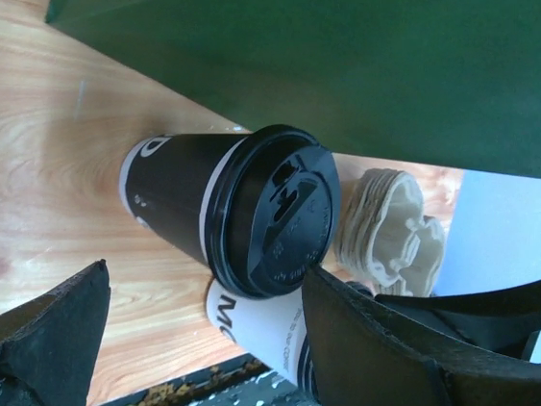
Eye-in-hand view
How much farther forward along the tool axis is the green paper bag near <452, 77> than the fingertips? Around 5.0 centimeters.
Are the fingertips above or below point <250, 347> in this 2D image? Above.
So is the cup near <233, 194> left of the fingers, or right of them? Right.
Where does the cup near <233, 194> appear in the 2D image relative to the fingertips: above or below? Above.
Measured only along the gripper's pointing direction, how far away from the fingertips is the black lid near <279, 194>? Around 5.0 centimeters.
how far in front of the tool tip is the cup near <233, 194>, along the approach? Around 4.5 centimeters.
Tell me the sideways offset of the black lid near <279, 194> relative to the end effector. Right by 3.3 centimeters.
